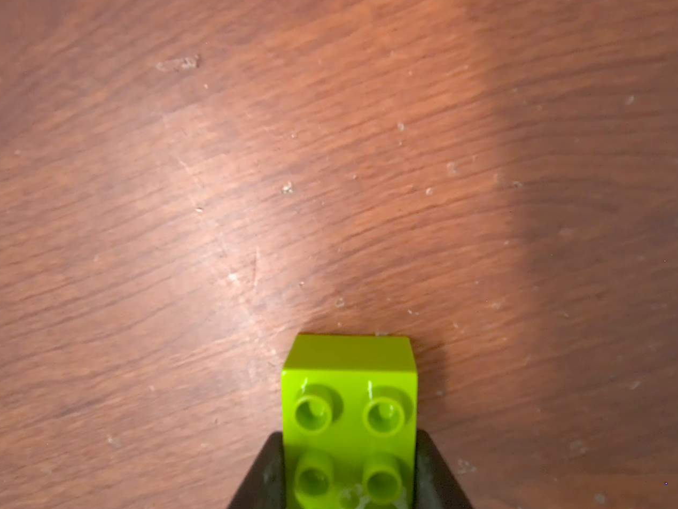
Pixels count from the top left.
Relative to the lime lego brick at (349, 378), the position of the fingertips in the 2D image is lower.
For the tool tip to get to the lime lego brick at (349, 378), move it 0 inches to the left, 1 inch up and 0 inches back.
